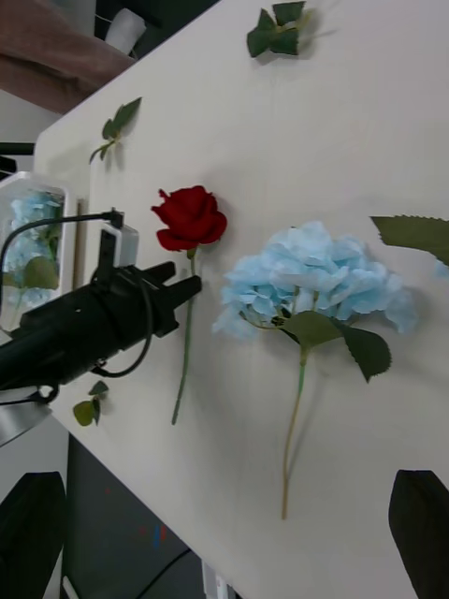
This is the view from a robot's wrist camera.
nearer of the spot at pixel (214, 539) and the spot at pixel (274, 245): The spot at pixel (274, 245).
spatial distance the spot at pixel (214, 539) to the spot at pixel (243, 107): 534 mm.
3D distance between the spot at pixel (205, 58) and the spot at pixel (172, 11): 1829 mm.
the spot at pixel (58, 151) depth estimate: 898 mm.
the spot at pixel (205, 58) depth estimate: 490 mm.
range to the spot at pixel (360, 15): 329 mm.
real distance the spot at pixel (360, 15) to the spot at pixel (274, 245): 226 mm.
